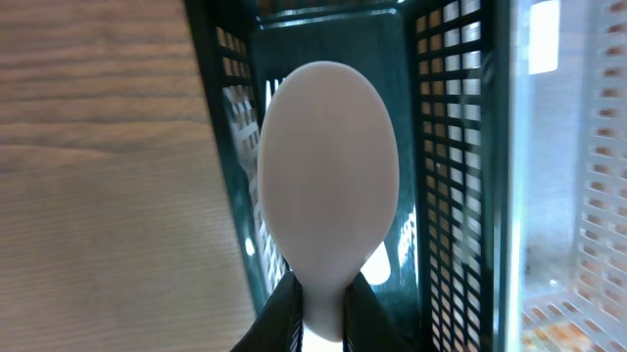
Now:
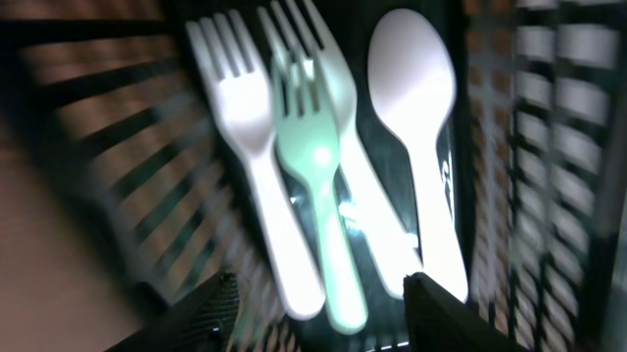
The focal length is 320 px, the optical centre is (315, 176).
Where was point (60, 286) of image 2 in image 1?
[101, 268]
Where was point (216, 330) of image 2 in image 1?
on the gripper
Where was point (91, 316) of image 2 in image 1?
[120, 298]
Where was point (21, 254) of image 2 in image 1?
[78, 237]
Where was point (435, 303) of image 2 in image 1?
on the gripper
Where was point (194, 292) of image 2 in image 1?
on the gripper
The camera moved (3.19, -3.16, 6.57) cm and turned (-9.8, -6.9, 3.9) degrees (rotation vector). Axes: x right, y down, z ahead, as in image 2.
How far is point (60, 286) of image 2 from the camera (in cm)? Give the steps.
In image 1: (101, 268)
Lens distortion: small
Without the rotation = (101, 268) rotated by (9.8, 6.9, -3.9) degrees = (163, 218)
Parallax in x = 163 - 60 = 103 px
Pixels from centre = 163 - 315 = -152 px
Depth = (focal length * move right - pixels from centre * move ahead) / parallax = (320 * 3.19 - (-152) * 6.57) / 103 = (1020.8 - (-998.64)) / 103 = 2019.44 / 103 = 19.6 cm
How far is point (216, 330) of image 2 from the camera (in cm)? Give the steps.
In image 1: it moves with the camera, so can't triangulate
Depth: about 8.2 cm
